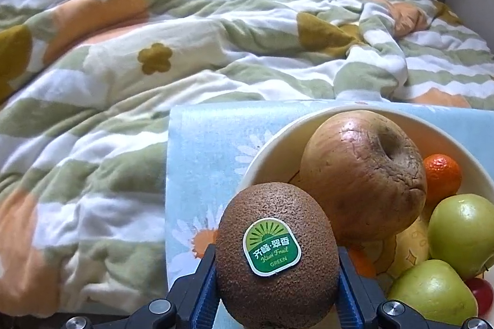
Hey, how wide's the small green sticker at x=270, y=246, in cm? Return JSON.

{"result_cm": 1.8}

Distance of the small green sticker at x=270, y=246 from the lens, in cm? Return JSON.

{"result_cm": 9.6}

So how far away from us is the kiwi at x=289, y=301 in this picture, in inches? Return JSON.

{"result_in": 3.5}

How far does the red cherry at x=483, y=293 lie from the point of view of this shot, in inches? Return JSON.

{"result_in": 5.3}

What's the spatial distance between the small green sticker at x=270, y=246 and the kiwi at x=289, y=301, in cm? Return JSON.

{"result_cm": 2.0}

